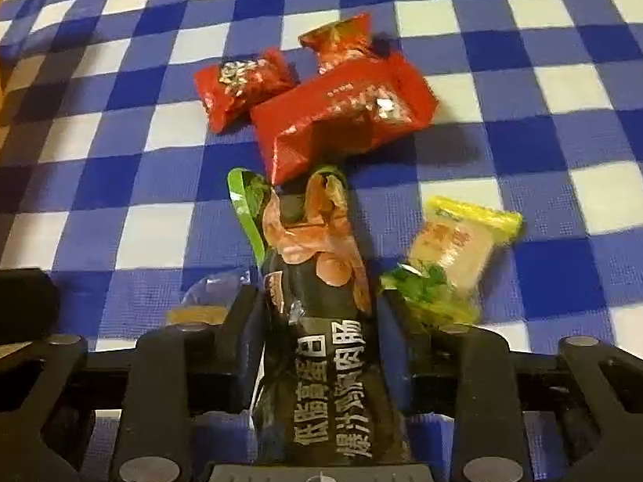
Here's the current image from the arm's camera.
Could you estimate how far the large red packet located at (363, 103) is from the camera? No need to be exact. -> 20 centimetres
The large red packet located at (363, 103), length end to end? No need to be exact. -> 6 centimetres
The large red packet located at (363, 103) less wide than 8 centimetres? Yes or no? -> yes
